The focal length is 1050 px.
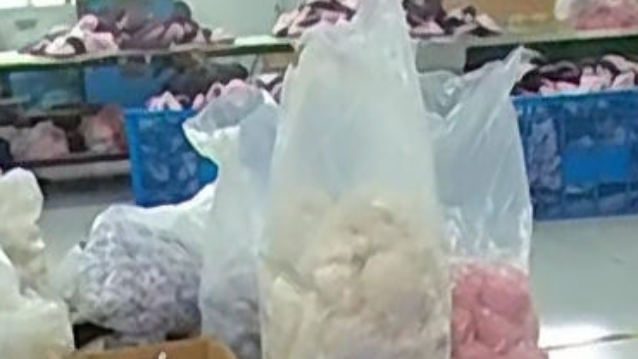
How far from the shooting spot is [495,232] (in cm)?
212.8

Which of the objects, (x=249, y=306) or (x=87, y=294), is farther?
(x=87, y=294)

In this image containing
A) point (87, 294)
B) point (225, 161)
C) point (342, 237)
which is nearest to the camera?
point (342, 237)

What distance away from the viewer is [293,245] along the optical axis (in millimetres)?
1684

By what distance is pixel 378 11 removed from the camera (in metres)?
1.66

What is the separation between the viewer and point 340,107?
1.63m

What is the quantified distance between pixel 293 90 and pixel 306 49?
120 mm

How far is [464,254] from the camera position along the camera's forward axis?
6.937ft

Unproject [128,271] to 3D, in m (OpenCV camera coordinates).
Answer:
(-0.414, 0.200, 2.284)

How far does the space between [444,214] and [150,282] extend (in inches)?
26.06

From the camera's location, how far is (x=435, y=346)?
5.410 ft

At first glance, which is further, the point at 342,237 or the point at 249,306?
the point at 249,306

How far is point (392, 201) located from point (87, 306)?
0.95 metres

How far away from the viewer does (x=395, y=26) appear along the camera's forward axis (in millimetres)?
1643

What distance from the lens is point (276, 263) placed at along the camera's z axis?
168.7cm

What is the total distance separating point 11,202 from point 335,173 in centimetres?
89.0

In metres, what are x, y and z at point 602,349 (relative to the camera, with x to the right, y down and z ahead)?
(0.695, 0.416, 2.547)

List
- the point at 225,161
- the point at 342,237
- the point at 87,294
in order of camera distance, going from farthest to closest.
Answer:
the point at 87,294
the point at 225,161
the point at 342,237

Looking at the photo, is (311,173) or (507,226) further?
(507,226)

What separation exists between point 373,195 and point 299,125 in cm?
18.8

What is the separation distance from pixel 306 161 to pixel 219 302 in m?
0.51

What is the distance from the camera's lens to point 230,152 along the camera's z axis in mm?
2017

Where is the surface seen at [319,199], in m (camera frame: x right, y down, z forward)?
(0.001, 0.033, 1.739)
